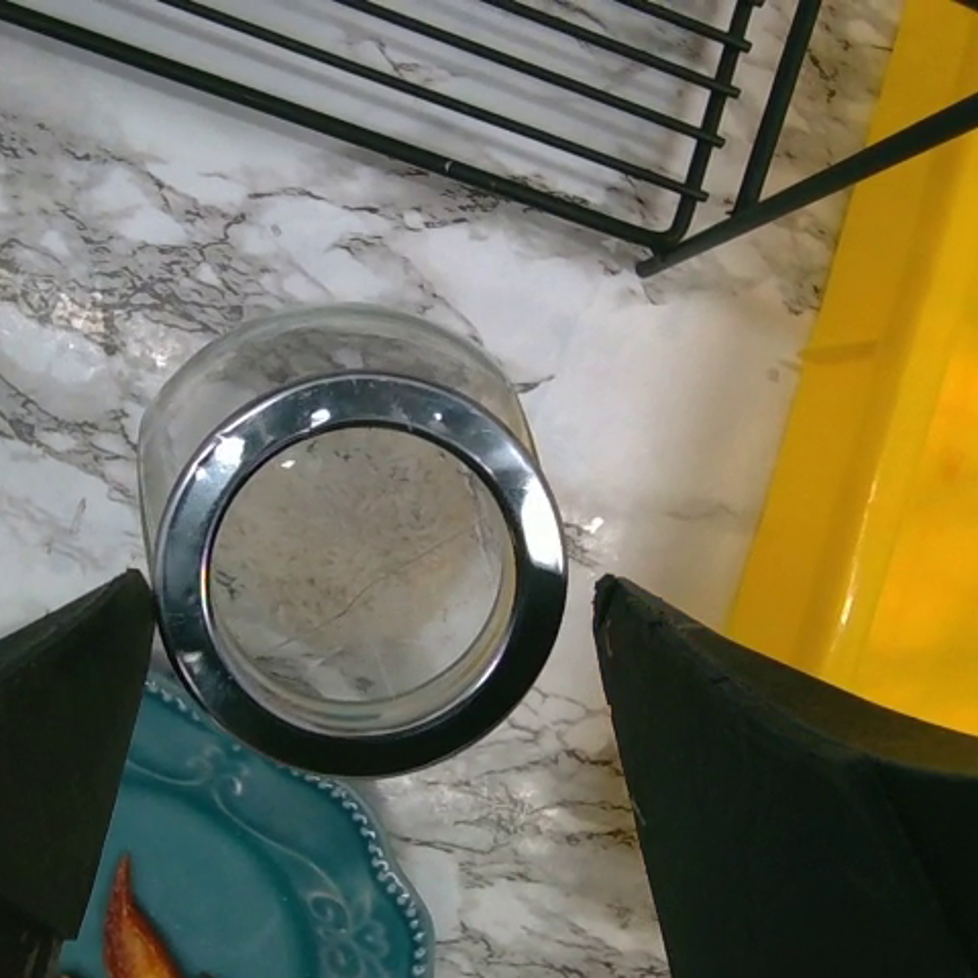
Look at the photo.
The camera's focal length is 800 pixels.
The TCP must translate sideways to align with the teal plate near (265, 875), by 3.3 centimetres to the left.
